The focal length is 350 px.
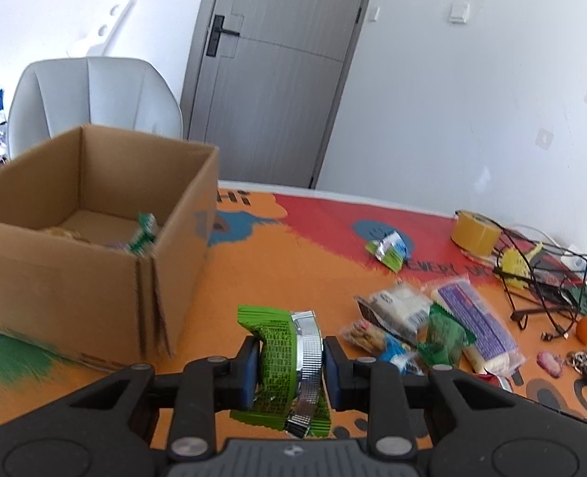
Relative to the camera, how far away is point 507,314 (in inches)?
14.36

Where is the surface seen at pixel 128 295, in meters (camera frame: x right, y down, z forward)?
(-0.075, 0.025, 0.145)

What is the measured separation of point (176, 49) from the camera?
1446mm

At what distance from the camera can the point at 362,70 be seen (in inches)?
62.58

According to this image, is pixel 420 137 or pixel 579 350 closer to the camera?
pixel 579 350

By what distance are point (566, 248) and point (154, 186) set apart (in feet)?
2.61

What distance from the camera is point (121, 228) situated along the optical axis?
31.2 cm

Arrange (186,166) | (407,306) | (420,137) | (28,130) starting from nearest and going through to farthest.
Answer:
(407,306)
(186,166)
(28,130)
(420,137)

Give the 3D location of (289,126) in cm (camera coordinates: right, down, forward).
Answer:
(-2.3, -61.0, 183.1)

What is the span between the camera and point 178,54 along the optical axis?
57.65 inches

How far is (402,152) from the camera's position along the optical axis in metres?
1.29

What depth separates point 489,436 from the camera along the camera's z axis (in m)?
0.05

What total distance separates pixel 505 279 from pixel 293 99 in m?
1.57

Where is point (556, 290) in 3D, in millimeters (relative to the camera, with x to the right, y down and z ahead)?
(429, 76, 446)

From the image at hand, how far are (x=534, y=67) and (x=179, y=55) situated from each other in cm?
148.6

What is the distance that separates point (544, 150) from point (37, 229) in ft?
3.28

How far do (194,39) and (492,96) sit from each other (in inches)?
52.33

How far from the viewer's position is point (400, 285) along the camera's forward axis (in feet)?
1.04

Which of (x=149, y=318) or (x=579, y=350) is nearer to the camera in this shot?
(x=149, y=318)

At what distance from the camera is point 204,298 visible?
27.1 centimetres

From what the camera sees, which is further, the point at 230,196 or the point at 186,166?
the point at 230,196

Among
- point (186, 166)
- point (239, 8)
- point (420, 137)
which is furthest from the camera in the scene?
point (239, 8)

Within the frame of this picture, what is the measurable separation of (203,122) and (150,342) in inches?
66.92
